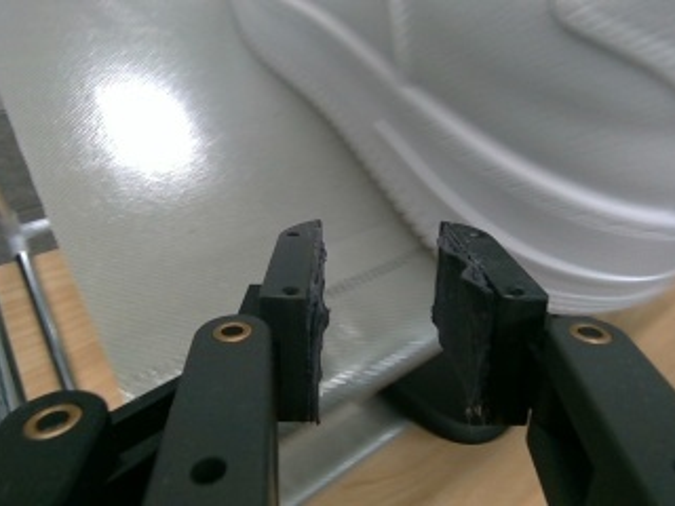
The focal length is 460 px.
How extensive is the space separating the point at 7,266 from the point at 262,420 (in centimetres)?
34.8

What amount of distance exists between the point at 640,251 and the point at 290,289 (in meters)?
0.101

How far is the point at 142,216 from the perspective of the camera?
148 mm

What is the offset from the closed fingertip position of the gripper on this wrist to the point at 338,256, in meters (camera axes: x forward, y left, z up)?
(0.041, 0.009, 0.001)

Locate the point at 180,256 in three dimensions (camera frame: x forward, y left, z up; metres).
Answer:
(0.142, 0.049, -0.001)

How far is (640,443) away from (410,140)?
0.112 meters

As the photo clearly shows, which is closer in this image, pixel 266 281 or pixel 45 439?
pixel 45 439

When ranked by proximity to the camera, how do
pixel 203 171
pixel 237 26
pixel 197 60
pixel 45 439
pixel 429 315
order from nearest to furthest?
pixel 45 439 < pixel 429 315 < pixel 203 171 < pixel 197 60 < pixel 237 26

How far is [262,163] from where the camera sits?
173 millimetres

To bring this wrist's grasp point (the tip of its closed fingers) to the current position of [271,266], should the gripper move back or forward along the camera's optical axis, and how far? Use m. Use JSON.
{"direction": "back", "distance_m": 0.024}

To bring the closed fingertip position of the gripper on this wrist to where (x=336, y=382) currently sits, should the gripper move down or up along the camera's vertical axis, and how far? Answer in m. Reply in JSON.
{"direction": "down", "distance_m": 0.029}

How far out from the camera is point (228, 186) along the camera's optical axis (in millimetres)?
163

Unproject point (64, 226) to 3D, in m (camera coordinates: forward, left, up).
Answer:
(0.139, 0.084, 0.008)

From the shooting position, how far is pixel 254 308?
8.4 cm

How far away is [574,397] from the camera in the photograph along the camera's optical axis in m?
0.064

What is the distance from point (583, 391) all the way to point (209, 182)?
135 mm

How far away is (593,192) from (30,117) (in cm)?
18.3

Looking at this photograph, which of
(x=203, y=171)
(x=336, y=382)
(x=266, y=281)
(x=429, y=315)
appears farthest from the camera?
(x=203, y=171)

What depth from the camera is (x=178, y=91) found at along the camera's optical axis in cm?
18.7

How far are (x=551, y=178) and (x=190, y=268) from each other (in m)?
0.103

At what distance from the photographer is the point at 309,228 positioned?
106 millimetres

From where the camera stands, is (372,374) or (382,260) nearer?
(372,374)

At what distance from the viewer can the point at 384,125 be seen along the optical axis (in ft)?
0.511

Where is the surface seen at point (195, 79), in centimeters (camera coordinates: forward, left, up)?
(19.4, 6.1, 7.4)

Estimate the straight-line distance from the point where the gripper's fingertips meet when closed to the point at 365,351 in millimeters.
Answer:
33

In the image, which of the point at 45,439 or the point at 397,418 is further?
the point at 397,418

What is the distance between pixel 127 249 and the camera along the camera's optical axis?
0.457 ft
